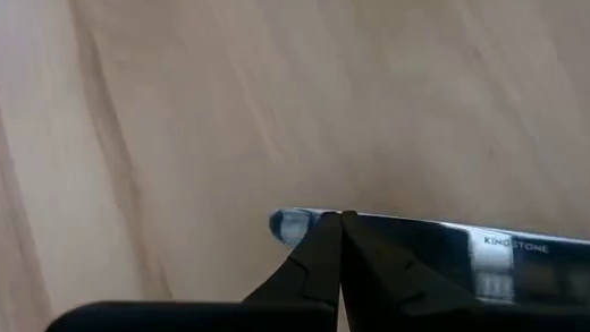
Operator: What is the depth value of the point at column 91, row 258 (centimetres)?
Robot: 13.1 cm.
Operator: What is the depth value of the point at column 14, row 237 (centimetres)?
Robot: 13.9 cm.
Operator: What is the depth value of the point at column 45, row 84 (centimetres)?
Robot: 14.1 cm.
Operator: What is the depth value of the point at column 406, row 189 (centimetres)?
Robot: 10.6 cm.
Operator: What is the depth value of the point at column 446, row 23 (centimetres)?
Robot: 10.9 cm.
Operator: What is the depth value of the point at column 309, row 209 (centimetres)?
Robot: 11.1 cm.
